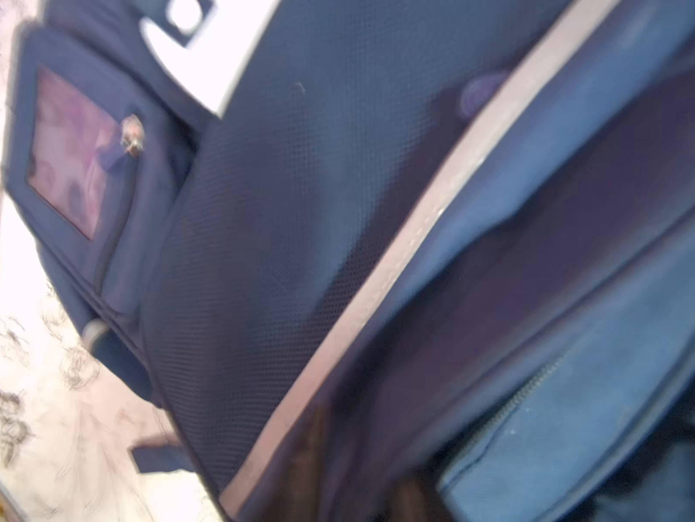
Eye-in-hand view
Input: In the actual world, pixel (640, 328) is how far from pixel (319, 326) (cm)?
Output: Around 9.4 centimetres
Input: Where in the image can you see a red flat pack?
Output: Not in view
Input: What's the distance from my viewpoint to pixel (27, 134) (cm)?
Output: Around 20.1 centimetres
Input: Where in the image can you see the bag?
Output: (315, 225)
